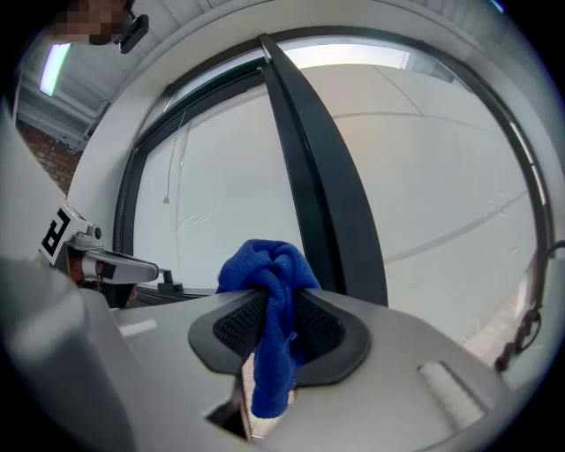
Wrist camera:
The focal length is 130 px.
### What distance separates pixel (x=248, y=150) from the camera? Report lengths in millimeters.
Maybe 357mm.

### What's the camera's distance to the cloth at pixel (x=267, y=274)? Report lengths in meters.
Depth: 0.098m.

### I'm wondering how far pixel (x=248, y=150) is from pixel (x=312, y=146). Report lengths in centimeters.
About 22.8cm apart.

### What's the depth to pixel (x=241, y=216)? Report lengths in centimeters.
32.6cm or so.

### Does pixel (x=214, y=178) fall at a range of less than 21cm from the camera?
No

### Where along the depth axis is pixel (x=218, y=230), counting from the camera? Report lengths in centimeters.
Pixel (x=218, y=230) sits about 33.5cm away.

